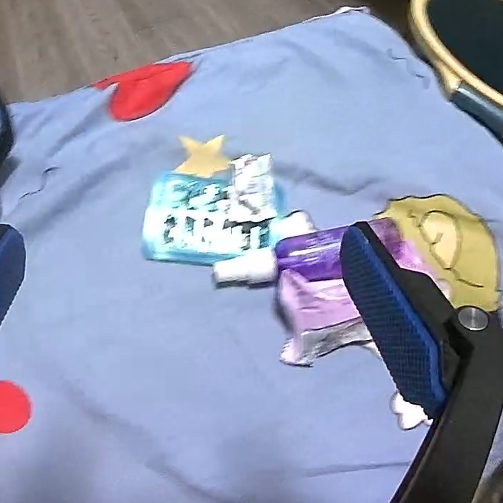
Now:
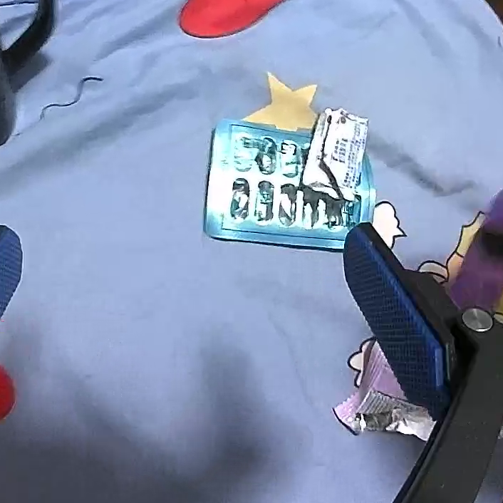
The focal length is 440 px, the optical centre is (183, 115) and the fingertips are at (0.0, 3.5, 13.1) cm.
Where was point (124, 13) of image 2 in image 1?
[66, 115]
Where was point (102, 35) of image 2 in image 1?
[53, 135]
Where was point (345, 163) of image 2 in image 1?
[258, 193]
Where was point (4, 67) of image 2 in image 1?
out of view
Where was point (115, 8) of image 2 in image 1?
[59, 112]
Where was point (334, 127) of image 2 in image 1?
[244, 169]
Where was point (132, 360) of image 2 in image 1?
[112, 365]
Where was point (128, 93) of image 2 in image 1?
[79, 174]
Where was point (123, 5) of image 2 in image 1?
[64, 109]
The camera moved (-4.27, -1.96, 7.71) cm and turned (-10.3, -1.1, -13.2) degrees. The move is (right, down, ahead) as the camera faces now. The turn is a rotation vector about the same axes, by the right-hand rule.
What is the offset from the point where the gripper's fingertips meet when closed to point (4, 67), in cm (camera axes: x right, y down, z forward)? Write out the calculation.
Same point in image 1: out of view, so can't triangulate
Depth ≈ 22.0 cm
Right of the camera ≈ -9.5 cm
Down from the camera ≈ -2.6 cm
Offset = (right, down, depth) - fingertips = (-9.5, -2.6, 22.0) - (0.0, 3.5, 13.1) = (-9.5, -6.1, 8.9) cm
Is that point where the fingertips would close? no
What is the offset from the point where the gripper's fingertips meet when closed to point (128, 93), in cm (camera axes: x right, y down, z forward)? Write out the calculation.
Same point in image 1: (79, 174)
Lens distortion: too large to triangulate
Depth ≈ 25.2 cm
Right of the camera = (x - centre x) × depth / focal length = (128 - 183) × 25.2 / 440 = -3.1 cm
Down from the camera = (y - centre y) × depth / focal length = (93 - 115) × 25.2 / 440 = -1.3 cm
Offset = (right, down, depth) - fingertips = (-3.1, -1.3, 25.2) - (0.0, 3.5, 13.1) = (-3.1, -4.8, 12.1) cm
Is that point where the fingertips would close? no
